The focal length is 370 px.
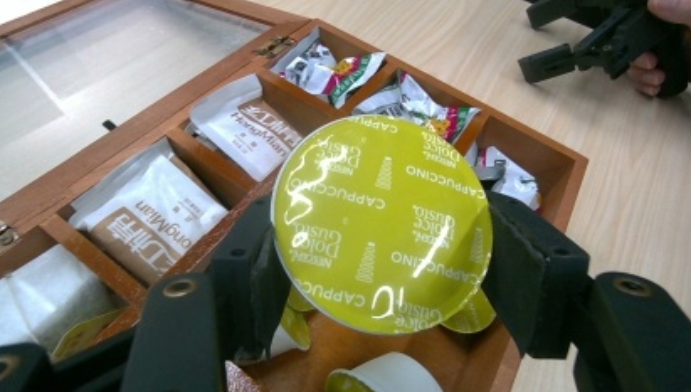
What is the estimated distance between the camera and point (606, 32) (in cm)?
27.5

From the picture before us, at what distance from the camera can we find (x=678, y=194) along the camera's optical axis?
267 mm

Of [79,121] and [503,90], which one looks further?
[503,90]

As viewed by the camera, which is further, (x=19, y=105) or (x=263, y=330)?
(x=19, y=105)

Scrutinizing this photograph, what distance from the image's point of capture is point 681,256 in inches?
9.29

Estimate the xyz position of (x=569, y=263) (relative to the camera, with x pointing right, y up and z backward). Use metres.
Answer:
(0.042, -0.013, -0.068)

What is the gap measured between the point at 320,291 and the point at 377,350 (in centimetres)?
11.3

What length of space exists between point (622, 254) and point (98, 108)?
357mm

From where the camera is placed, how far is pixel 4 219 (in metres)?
0.15

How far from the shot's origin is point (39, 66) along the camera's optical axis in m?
0.26

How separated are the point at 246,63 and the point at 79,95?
0.410 feet

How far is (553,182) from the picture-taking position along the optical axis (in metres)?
0.21

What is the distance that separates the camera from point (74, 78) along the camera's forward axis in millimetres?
254

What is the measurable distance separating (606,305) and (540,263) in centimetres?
1.3

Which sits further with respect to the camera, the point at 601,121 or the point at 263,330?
the point at 601,121

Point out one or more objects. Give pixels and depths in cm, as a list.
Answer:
- yellow-green cappuccino capsule (380, 222): 8.9 cm
- white tea sachets (152, 214): 17.0 cm

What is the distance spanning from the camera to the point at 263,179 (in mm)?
183

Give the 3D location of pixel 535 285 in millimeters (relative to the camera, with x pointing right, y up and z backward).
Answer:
(38, -18, -72)
